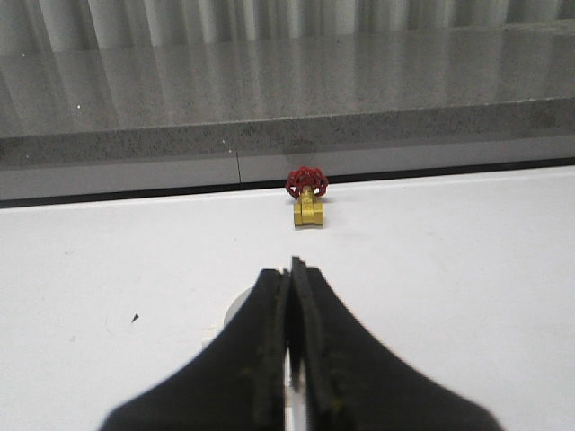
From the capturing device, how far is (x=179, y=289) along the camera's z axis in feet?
1.394

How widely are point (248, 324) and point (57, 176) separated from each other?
58.5 cm

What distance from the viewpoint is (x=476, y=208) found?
515mm

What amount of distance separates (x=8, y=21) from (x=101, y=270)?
90.2 cm

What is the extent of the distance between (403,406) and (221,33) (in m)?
1.079

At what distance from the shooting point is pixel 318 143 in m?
0.563

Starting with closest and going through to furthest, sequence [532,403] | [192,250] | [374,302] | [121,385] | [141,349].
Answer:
[532,403] → [121,385] → [141,349] → [374,302] → [192,250]

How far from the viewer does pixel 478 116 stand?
1.786 feet

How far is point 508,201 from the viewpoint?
52.3 cm

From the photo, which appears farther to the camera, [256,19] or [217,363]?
[256,19]

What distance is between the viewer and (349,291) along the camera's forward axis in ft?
1.334

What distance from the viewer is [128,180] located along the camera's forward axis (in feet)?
1.954

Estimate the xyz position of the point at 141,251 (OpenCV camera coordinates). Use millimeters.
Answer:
(-161, 62, 486)

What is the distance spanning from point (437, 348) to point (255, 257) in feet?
0.656

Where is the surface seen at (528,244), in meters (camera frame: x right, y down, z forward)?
(0.242, 0.049, 0.447)

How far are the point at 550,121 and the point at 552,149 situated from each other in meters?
0.050

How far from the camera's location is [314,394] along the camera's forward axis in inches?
2.79

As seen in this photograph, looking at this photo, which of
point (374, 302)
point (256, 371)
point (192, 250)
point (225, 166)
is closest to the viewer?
point (256, 371)

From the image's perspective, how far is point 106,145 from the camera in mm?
556

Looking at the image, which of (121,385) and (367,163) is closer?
(121,385)

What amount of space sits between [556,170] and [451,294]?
12.09 inches

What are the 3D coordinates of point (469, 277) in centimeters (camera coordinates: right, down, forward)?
(16.7, 7.6, 40.8)

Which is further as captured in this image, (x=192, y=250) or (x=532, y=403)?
(x=192, y=250)
